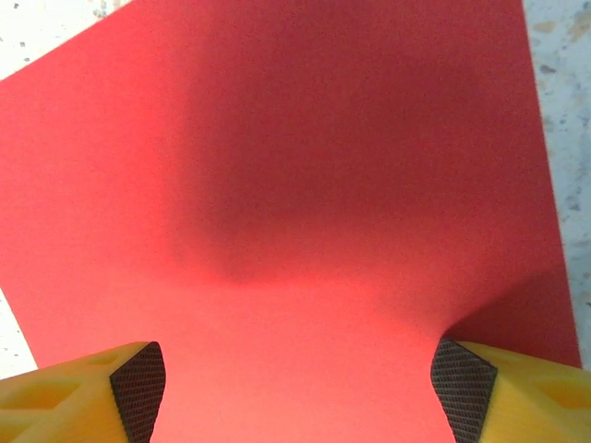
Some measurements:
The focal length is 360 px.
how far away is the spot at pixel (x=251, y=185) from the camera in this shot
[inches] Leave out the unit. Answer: 3.8
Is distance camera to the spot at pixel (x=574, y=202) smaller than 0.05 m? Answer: no
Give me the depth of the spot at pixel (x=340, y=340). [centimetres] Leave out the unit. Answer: 10.1
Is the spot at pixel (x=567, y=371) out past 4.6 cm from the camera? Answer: yes
